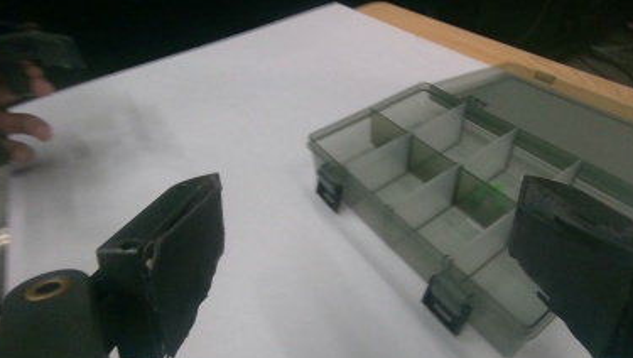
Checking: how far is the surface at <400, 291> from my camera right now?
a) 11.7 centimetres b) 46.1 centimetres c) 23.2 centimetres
c)
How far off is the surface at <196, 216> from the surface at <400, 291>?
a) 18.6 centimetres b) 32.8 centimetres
a)
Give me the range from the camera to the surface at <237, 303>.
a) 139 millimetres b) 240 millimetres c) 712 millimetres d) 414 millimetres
b)
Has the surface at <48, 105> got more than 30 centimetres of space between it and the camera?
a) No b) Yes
b)
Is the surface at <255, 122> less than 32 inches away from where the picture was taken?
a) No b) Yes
b)
